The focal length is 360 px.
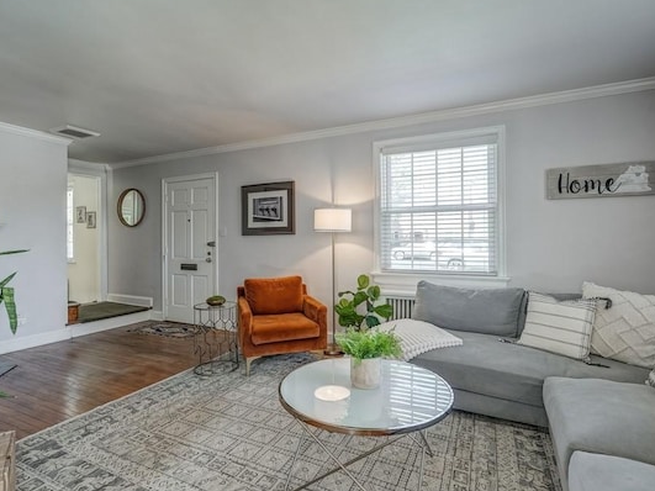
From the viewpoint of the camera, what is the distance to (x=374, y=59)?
2482 millimetres

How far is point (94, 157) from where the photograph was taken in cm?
520

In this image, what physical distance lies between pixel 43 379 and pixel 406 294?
3.30m

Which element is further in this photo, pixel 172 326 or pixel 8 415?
pixel 172 326

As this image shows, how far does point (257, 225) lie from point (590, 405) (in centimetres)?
366

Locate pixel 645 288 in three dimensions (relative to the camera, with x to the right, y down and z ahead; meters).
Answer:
(2.48, 0.33, 2.82)

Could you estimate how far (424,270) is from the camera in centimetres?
358

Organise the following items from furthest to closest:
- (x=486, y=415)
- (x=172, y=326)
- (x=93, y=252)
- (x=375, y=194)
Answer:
(x=93, y=252) > (x=172, y=326) > (x=375, y=194) > (x=486, y=415)

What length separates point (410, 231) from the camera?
366 centimetres

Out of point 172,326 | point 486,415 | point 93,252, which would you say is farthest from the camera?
point 93,252

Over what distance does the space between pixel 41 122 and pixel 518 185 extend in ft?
15.4

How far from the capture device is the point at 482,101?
3.23 meters

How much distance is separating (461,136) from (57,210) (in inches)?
179

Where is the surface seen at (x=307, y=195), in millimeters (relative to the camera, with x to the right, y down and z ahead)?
(-225, -570, 4167)

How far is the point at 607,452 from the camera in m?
1.32

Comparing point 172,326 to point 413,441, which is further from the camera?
point 172,326

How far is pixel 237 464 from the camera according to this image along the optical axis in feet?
6.15

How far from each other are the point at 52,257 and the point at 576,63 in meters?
5.38

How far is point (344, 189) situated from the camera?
3.96 m

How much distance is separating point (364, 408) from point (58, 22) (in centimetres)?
262

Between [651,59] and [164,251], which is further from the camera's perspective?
[164,251]

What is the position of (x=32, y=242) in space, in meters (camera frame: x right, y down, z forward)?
(-3.29, -0.03, 4.02)

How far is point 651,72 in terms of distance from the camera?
2.68 m
